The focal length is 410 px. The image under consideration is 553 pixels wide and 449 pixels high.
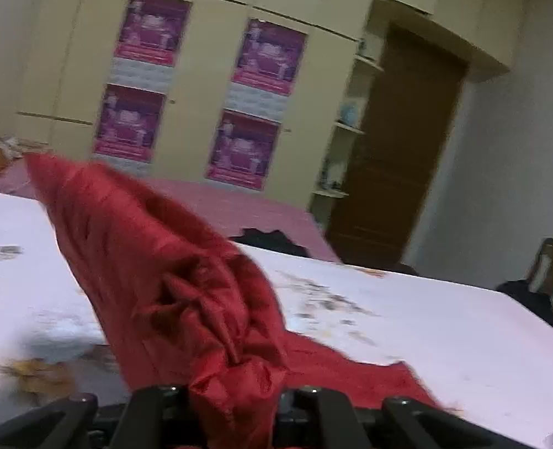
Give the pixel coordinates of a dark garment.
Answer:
(274, 241)

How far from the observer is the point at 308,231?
2.170 metres

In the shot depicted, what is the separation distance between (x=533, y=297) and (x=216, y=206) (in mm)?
2049

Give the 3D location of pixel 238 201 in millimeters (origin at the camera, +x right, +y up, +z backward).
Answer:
(-214, 130, -2316)

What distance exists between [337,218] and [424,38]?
188.7cm

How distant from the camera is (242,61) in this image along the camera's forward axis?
2659 millimetres

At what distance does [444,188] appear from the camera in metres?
3.782

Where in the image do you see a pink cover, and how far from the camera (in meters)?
(252, 208), 2.276 meters

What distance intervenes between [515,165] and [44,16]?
363.8 centimetres

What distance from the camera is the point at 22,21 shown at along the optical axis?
81.10 inches

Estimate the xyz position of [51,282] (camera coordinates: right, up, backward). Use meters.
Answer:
(-0.310, -0.074, -0.505)

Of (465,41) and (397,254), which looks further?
(397,254)

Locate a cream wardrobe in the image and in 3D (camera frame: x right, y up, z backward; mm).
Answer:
(230, 64), at (-293, 1093, -2650)

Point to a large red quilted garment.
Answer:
(164, 263)

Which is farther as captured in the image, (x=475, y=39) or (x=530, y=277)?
(x=475, y=39)

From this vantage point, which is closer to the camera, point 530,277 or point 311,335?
point 311,335

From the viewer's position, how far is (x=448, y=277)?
3448 millimetres

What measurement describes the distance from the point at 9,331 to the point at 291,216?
6.530ft

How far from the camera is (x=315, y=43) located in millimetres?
2695

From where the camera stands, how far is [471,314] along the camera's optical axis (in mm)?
880

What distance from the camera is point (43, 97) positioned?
8.015ft
